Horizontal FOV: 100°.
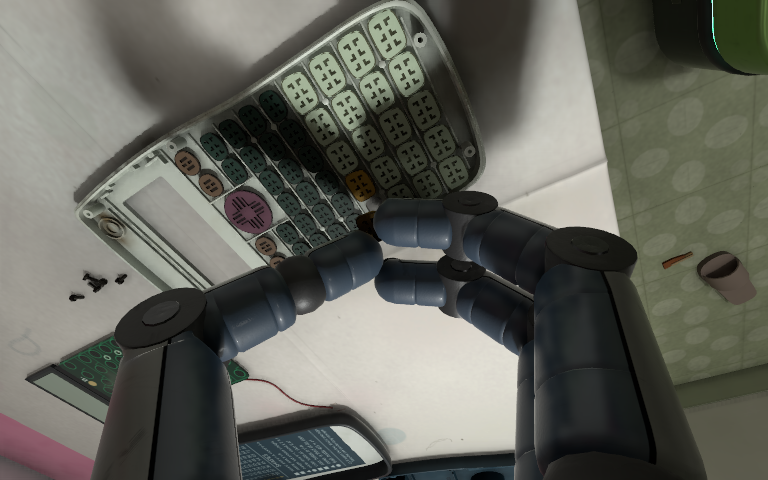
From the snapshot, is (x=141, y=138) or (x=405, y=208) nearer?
(x=405, y=208)

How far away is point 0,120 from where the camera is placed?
0.121m

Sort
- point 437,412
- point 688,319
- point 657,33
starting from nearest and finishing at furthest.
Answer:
point 437,412
point 657,33
point 688,319

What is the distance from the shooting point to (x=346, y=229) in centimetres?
13.9

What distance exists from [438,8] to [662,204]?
3.539 ft

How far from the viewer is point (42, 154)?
5.00 inches

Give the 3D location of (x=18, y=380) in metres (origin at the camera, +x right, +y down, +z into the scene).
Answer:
(-0.230, 0.089, 0.206)

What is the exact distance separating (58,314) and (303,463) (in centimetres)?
18.8

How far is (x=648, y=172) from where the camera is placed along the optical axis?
83.9 centimetres

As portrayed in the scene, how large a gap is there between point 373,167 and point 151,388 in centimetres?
9.1

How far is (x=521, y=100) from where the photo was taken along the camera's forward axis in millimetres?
112

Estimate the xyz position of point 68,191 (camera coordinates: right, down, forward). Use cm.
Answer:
(-13.1, -2.0, 13.5)

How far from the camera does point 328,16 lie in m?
0.101

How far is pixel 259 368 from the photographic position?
7.59 inches

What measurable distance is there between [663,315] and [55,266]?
1.466 meters

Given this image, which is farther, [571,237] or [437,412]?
[437,412]

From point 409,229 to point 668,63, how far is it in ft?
3.101

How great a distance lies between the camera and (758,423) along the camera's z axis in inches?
43.54

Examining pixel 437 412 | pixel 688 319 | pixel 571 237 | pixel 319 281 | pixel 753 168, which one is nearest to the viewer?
pixel 571 237

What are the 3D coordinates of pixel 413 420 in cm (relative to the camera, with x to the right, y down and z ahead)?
(2.0, 12.1, 21.8)

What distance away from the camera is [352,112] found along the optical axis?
0.111 meters

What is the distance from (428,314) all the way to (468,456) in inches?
5.77

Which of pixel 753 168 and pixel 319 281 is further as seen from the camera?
pixel 753 168
